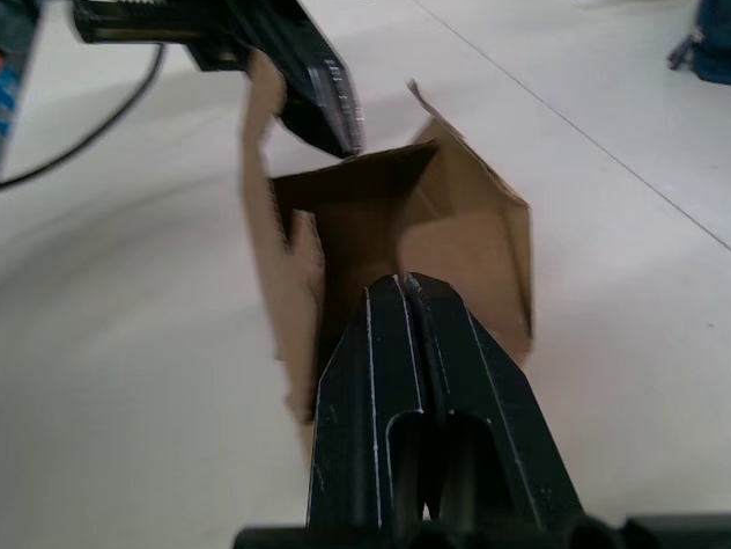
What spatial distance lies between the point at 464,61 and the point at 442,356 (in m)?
0.364

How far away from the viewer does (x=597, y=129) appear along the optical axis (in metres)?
0.311

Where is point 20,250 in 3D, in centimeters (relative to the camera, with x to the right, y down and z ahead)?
(-19.2, -1.3, 24.7)

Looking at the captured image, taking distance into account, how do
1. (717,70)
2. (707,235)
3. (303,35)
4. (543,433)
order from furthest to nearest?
(717,70)
(707,235)
(303,35)
(543,433)

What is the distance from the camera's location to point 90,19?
148 millimetres

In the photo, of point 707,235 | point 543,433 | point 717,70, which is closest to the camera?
point 543,433

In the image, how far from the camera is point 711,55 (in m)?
0.346

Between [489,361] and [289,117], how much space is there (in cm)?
12.2

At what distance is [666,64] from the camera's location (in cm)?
36.2

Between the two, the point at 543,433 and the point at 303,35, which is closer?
the point at 543,433

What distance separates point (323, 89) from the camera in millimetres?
141

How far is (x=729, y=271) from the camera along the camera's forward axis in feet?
0.732

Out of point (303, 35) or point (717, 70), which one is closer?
point (303, 35)

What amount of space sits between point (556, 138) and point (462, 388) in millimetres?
290

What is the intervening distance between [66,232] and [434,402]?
26.6 cm

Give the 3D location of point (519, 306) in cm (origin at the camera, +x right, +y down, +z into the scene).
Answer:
(4.0, 0.8, 11.6)

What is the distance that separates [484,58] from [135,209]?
0.968ft

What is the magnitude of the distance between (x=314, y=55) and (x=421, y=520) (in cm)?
13.5

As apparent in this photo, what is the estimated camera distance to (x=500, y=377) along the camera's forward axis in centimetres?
6.4

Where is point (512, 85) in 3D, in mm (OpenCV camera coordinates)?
(114, -147, 346)

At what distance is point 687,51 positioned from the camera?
0.357 metres

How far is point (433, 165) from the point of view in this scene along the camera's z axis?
6.11 inches

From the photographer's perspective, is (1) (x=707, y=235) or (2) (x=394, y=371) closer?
(2) (x=394, y=371)
